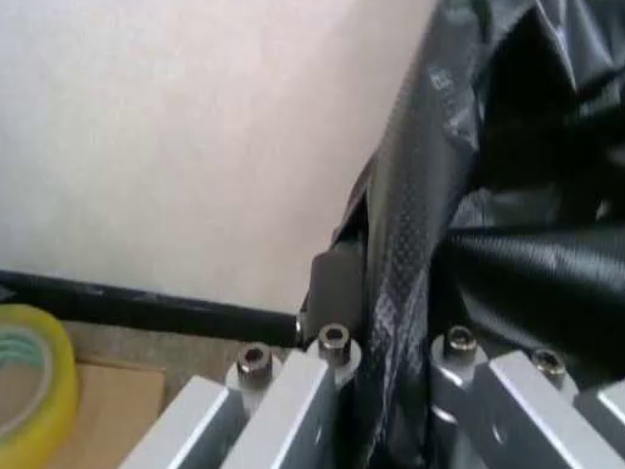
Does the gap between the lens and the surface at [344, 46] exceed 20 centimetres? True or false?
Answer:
True.
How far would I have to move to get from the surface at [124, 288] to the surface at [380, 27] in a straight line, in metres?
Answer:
0.372 metres.
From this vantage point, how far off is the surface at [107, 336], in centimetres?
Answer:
50.6 centimetres.
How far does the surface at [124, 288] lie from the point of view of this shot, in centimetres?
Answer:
49.4 centimetres.
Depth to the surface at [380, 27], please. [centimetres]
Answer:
34.8 centimetres.
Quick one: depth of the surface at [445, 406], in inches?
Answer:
3.6 inches.
